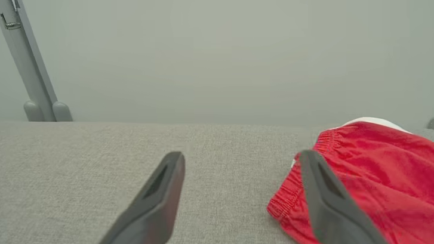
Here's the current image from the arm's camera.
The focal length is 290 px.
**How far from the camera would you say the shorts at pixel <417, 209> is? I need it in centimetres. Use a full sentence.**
The shorts at pixel <417, 209> has a depth from the camera of 20.1 cm.

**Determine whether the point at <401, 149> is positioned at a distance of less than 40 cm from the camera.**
yes

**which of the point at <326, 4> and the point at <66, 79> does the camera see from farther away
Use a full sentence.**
Seen from the camera, of the point at <326, 4> and the point at <66, 79> the further one is the point at <66, 79>.

